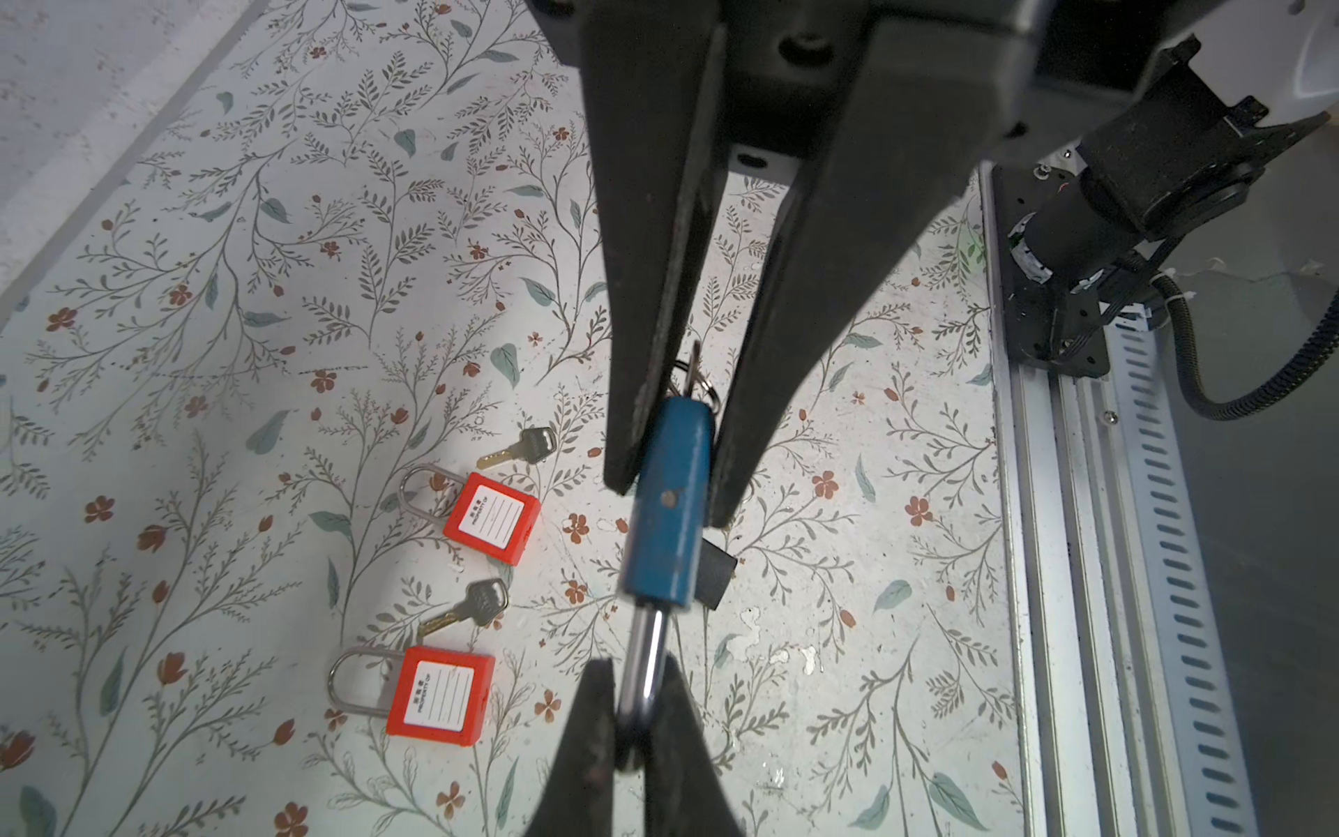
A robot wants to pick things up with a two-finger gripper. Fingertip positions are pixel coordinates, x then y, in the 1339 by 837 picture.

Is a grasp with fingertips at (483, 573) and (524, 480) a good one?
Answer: Yes

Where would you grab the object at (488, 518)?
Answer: [[471, 571], [516, 473]]

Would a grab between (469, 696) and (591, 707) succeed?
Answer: No

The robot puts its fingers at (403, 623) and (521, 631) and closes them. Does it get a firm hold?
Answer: No

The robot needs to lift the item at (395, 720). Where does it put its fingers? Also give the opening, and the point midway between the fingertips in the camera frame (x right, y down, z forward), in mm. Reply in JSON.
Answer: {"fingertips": [[386, 682], [508, 700]], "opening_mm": 67, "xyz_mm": [-100, 143, 259]}

